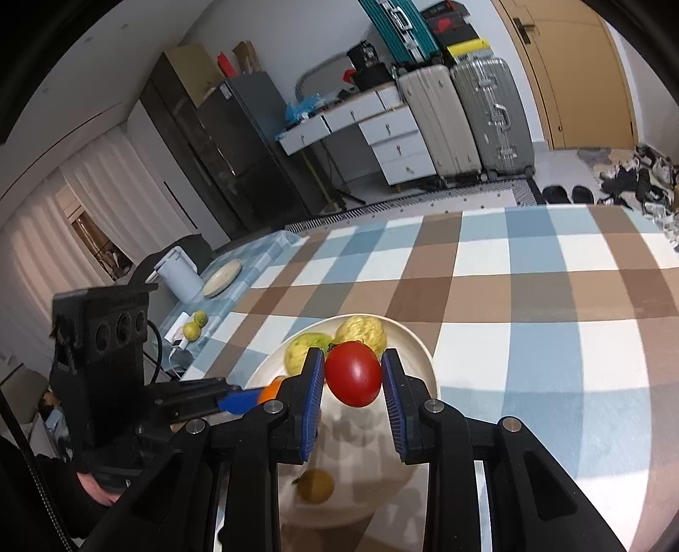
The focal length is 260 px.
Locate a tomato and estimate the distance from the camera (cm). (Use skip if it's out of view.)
(353, 374), 13 cm
